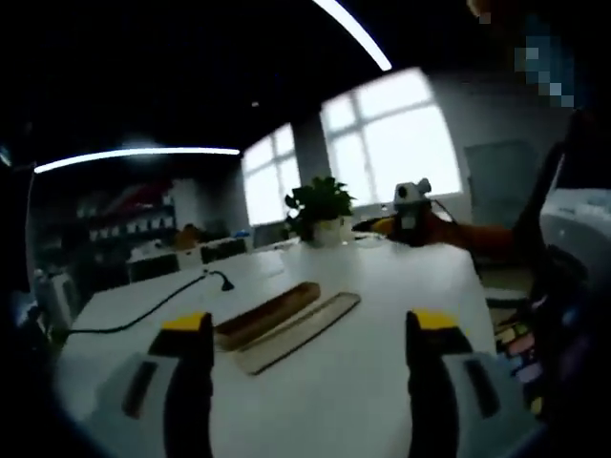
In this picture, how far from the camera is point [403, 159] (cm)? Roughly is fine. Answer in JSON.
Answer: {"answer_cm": 217}
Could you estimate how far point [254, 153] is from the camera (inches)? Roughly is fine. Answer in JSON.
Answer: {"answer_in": 158}
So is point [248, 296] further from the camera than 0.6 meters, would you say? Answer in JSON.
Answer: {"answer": false}
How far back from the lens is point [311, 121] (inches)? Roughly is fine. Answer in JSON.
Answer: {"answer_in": 116}
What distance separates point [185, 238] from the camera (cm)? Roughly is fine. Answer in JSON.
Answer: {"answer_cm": 252}
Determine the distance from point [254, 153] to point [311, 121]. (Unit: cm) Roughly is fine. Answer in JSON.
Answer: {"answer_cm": 163}
